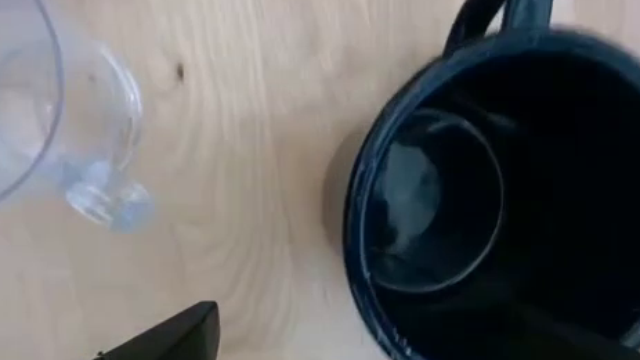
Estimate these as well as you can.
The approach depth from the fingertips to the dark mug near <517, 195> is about 9 centimeters.
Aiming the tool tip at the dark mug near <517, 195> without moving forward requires 8 centimeters to the right and 1 centimeter up.
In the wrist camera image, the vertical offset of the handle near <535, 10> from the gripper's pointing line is 7 centimeters up.
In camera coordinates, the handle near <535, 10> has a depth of 12 centimeters.
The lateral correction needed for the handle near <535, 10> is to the right.
